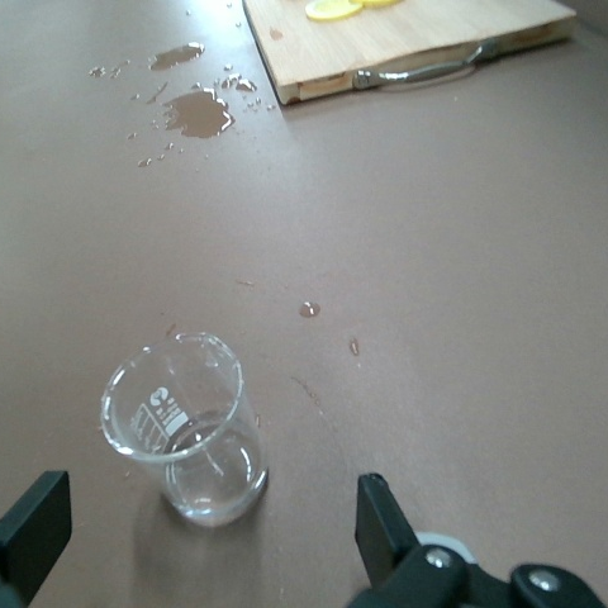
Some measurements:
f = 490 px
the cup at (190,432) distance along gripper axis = 5cm
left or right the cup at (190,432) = left
